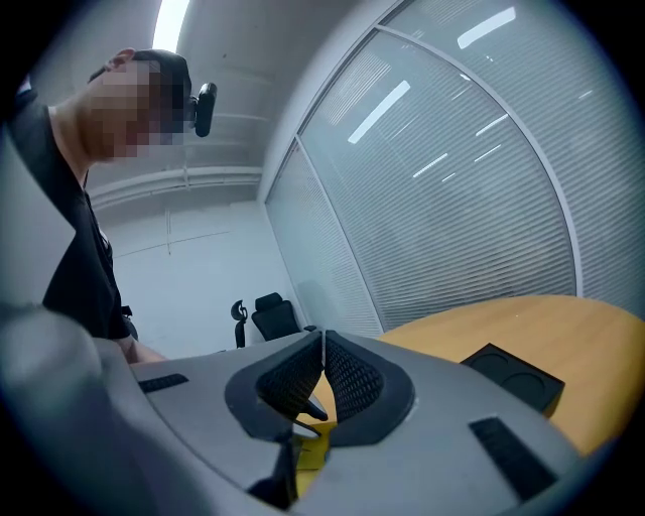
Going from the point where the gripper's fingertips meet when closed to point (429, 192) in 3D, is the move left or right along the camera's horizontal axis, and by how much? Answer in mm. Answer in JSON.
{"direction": "right", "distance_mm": 497}

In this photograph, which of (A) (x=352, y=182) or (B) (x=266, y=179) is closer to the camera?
(A) (x=352, y=182)

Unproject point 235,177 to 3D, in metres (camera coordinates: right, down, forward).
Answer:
(-1.169, -1.049, 1.723)

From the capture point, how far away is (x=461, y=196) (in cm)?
49.0

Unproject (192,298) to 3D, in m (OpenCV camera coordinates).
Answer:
(-1.507, 0.484, 1.410)

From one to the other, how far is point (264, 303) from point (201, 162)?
2234 mm

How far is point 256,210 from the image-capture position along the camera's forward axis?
84.16 inches

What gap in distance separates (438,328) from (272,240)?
1.94m

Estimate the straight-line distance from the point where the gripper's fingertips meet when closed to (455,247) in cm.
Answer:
75.6

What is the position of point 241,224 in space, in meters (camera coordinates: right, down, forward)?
(-1.154, -0.460, 1.966)

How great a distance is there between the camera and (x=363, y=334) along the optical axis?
1.10 meters

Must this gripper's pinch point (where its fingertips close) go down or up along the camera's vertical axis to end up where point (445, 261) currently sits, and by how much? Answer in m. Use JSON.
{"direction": "up", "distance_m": 0.031}

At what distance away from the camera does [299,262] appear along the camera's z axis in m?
1.59

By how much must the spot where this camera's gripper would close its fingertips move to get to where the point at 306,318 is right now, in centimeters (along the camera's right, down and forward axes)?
(-19.5, 70.1, 166.0)

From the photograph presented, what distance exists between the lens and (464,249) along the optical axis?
528mm

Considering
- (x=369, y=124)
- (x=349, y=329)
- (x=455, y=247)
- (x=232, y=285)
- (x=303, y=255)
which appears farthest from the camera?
(x=232, y=285)

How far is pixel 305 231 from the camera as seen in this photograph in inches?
54.94

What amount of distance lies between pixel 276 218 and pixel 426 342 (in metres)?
1.85

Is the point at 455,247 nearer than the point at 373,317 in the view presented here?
Yes

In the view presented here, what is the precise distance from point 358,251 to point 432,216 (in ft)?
1.65

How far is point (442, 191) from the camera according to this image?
545 mm

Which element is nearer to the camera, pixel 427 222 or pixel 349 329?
pixel 427 222

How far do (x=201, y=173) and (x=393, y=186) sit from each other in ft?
6.61

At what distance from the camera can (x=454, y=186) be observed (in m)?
0.50

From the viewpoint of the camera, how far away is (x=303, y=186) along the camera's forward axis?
4.218ft

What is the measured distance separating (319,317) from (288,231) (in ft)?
3.26

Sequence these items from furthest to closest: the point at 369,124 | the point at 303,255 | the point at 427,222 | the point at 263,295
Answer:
the point at 263,295
the point at 303,255
the point at 369,124
the point at 427,222
